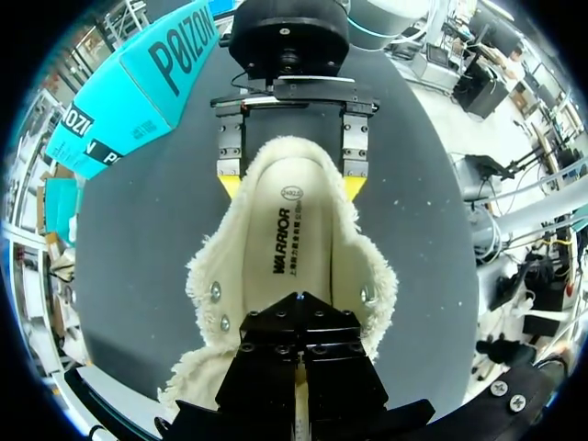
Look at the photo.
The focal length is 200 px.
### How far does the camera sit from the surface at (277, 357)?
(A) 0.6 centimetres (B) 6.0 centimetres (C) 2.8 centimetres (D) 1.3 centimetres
B

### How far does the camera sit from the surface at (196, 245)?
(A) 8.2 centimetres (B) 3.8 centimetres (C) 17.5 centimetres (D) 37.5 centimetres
C

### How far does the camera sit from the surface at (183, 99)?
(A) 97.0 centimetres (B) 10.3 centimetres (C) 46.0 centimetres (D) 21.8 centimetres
D

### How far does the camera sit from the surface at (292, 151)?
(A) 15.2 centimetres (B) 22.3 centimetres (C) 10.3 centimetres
A

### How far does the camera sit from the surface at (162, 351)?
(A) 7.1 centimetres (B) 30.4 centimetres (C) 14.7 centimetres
C

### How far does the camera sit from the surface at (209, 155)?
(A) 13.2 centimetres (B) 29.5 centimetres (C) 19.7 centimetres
C

